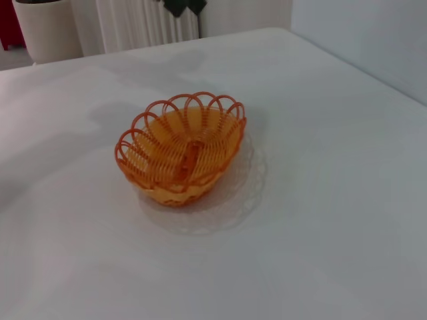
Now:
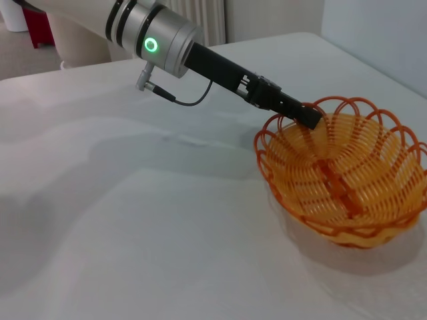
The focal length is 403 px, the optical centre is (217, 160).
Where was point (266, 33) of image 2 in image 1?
[238, 29]
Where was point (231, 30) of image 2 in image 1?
[204, 27]
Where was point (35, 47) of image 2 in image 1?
[5, 49]
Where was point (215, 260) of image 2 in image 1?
[192, 235]
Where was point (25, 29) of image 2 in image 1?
out of view
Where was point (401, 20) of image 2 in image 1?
[364, 10]
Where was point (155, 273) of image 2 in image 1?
[135, 250]
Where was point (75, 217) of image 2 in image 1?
[54, 202]
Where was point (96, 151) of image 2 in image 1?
[72, 141]
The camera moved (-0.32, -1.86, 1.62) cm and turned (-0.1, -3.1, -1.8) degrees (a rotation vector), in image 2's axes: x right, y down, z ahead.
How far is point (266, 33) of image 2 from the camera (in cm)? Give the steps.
Same point in image 1: (238, 29)
Lens distortion: small
With the camera's turn undone = (238, 29) rotated by (0.1, 3.1, 1.8) degrees = (264, 29)
Parallax in y = 29 - 33 = -4 px, too small to triangulate
Depth by eye ≈ 130.3 cm
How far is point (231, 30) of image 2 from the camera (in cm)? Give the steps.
Same point in image 1: (204, 27)
Lens distortion: small
With the camera's turn undone = (204, 27) rotated by (0.1, 3.1, 1.8) degrees = (230, 26)
Parallax in y = 26 - 30 = -4 px, too small to triangulate
Depth by eye ≈ 160.1 cm
